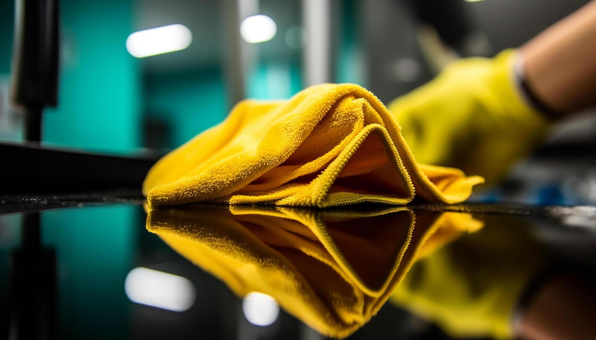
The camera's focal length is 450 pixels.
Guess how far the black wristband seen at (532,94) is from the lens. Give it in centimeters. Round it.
Approximately 44 cm.
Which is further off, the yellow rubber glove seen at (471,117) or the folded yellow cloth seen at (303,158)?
The yellow rubber glove is the more distant one.
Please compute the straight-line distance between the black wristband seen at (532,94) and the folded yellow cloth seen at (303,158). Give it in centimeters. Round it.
Looks like 31 cm.
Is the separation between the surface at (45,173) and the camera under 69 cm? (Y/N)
Y
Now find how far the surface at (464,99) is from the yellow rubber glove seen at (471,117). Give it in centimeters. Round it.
Close to 2 cm.
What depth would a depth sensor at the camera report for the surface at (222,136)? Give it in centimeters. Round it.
I'd estimate 29 cm.
